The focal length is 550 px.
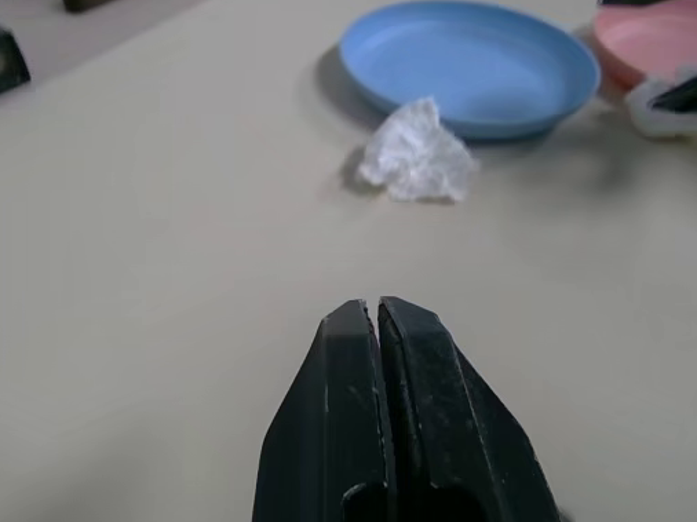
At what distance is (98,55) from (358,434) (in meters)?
0.476

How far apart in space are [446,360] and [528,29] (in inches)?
18.16

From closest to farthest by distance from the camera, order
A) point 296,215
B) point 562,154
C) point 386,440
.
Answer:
point 386,440, point 296,215, point 562,154

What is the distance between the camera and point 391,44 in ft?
1.499

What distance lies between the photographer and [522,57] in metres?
0.449

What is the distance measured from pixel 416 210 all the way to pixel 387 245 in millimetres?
36

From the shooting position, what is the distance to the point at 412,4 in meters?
0.476

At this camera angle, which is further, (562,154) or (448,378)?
(562,154)

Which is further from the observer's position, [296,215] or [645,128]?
[645,128]

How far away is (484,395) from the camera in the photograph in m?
0.070

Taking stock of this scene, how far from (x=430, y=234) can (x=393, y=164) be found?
49 millimetres

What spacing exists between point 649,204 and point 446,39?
225 mm

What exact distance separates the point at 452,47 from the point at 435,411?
1.464 ft

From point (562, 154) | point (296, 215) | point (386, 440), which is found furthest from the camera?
point (562, 154)

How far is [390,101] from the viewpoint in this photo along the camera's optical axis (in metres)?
0.365

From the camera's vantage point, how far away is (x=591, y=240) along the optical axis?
0.314 metres

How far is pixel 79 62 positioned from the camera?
437 millimetres

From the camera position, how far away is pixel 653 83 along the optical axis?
386mm

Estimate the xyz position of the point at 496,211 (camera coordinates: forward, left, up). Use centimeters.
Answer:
(32.7, -8.7, 2.9)

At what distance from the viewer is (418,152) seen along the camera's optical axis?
1.080ft

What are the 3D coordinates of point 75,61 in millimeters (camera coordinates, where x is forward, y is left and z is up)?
(438, 225, 165)

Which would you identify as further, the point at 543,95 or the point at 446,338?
the point at 543,95

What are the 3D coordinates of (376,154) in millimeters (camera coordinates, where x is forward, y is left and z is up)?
(325, -16, 63)
